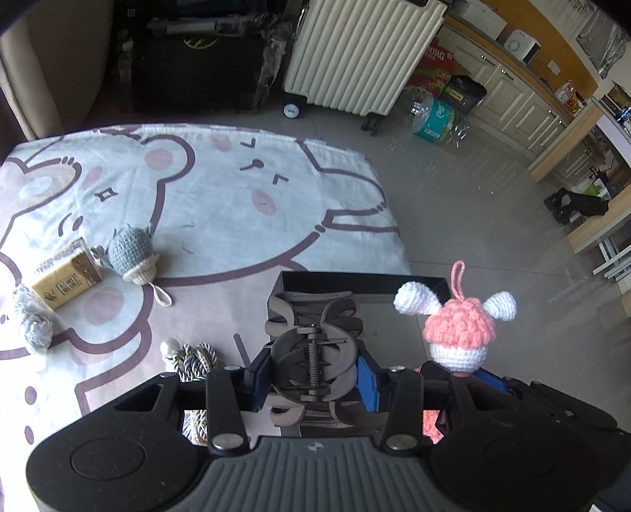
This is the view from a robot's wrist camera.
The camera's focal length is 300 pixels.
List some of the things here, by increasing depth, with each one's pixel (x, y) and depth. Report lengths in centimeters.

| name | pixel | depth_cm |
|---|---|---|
| gray yarn bundle | [191, 363] | 23.8 |
| blue crochet toy | [129, 253] | 24.3 |
| black box | [391, 338] | 34.5 |
| black bag | [179, 73] | 53.0 |
| red cardboard box | [434, 69] | 87.3 |
| large plastic water bottle | [435, 121] | 87.6 |

